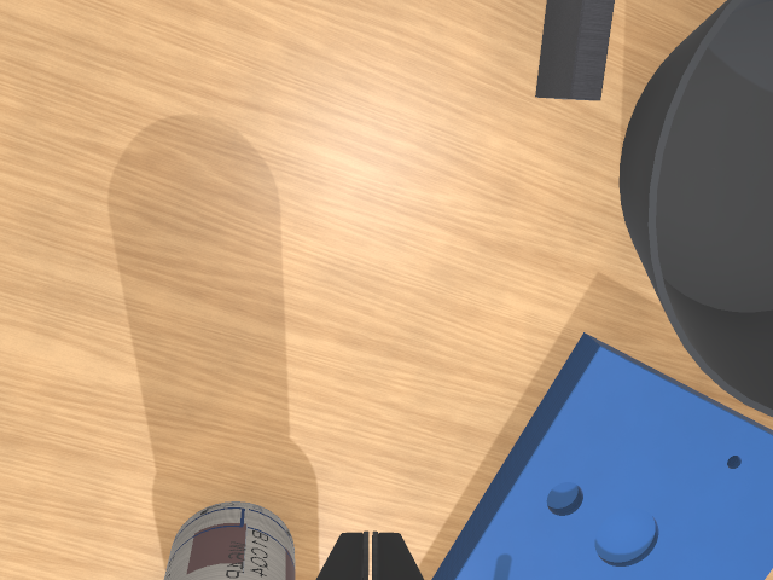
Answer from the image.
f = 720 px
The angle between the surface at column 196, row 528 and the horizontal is 90 deg.
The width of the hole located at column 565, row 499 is 0.8 inches.
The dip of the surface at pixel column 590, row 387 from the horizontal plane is 0 deg.
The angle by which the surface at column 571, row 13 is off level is 90 deg.
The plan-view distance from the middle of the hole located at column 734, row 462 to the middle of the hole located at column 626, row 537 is 2.9 inches.
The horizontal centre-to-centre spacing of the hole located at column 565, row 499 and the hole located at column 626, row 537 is 1.9 inches.
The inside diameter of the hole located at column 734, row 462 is 0.3 inches.
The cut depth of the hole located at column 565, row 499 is 0.3 inches.
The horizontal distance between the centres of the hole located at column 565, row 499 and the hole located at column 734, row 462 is 3.9 inches.
